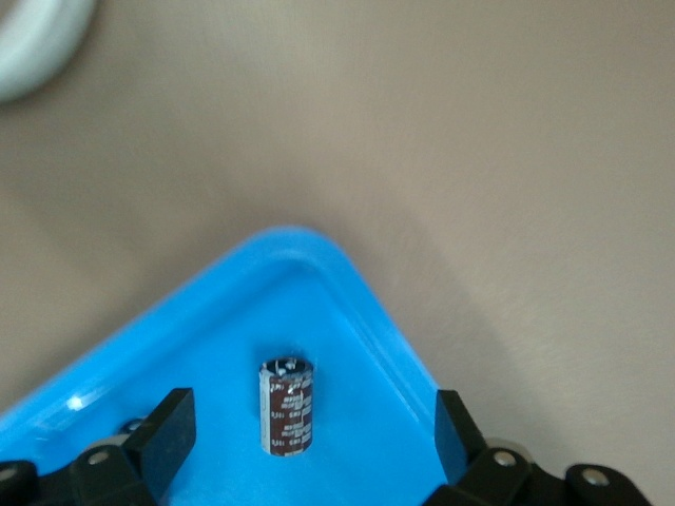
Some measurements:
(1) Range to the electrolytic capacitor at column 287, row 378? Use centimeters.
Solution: The camera is 22 cm from the electrolytic capacitor at column 287, row 378.
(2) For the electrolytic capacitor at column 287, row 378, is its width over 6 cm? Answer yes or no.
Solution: no
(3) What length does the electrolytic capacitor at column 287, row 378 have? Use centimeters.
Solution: Estimated 5 cm.
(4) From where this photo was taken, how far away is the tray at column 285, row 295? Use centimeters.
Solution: Maybe 23 cm.
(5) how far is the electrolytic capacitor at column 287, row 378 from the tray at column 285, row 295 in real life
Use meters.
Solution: Straight line: 0.05 m.
